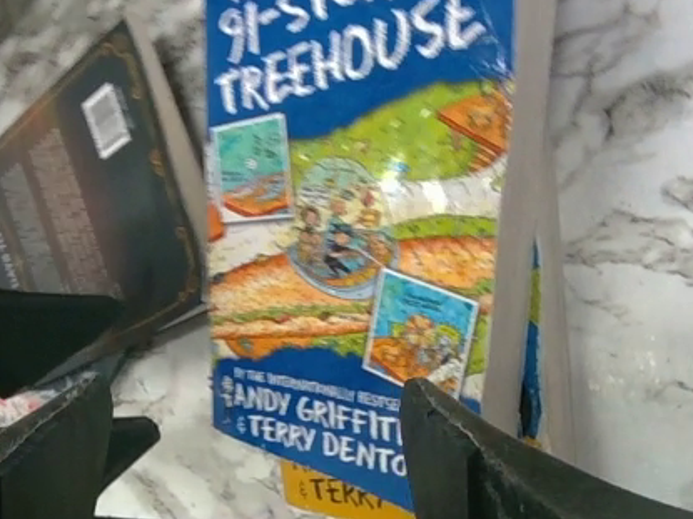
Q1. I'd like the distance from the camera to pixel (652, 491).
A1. 23.6 cm

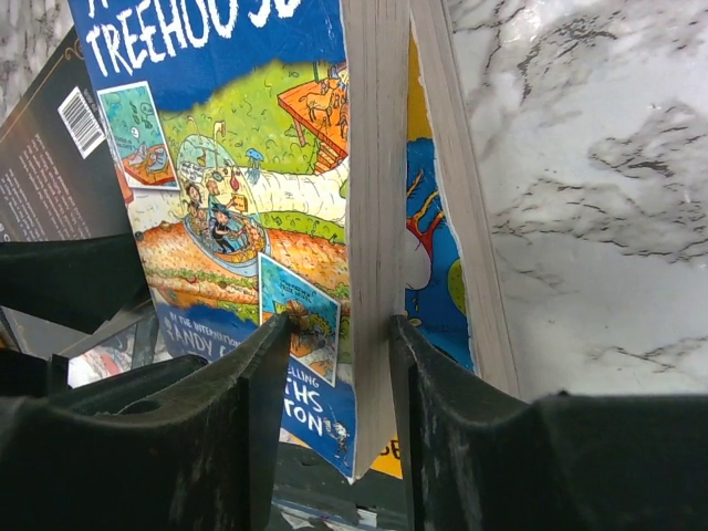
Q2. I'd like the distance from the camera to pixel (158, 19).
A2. 12.8 cm

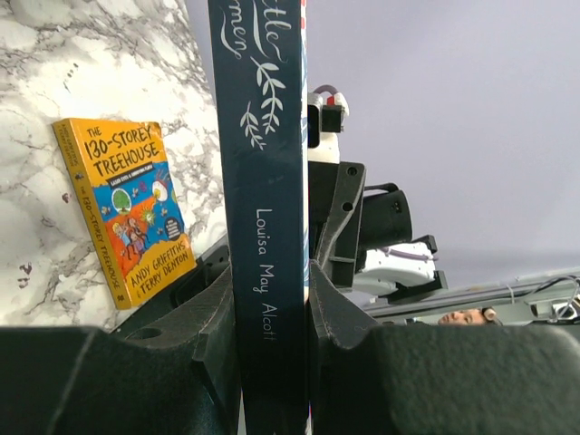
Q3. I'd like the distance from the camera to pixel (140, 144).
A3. 42.6 cm

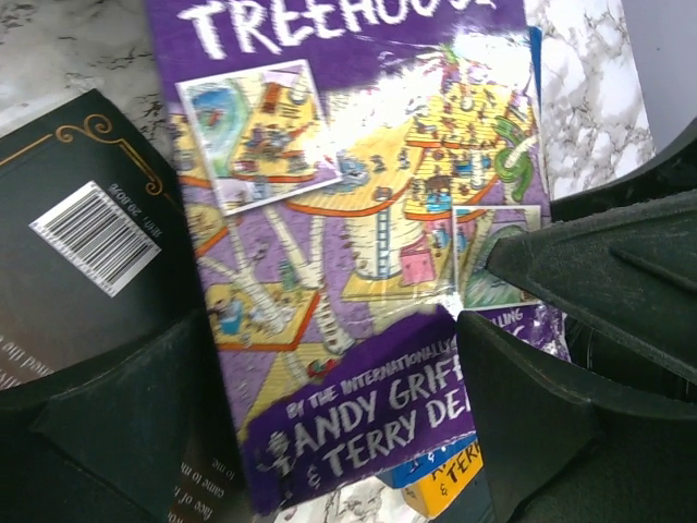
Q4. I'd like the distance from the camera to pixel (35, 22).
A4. 13.9 cm

